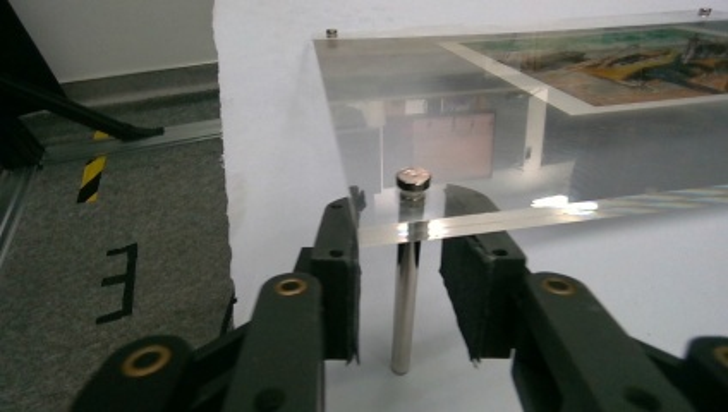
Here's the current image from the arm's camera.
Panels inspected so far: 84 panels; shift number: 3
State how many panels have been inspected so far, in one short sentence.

84 panels have been inspected so far.

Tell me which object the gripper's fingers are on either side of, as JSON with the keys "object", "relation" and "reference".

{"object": "metal post", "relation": "between", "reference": "gripper fingers"}

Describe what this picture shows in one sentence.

A black two-fingered gripper is positioned around a metal post at the corner of a clear panel with a colourful picture on it, above a white surface, with a grey floor marked with tape at the left.

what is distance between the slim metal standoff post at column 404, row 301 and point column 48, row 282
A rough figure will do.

110 centimetres

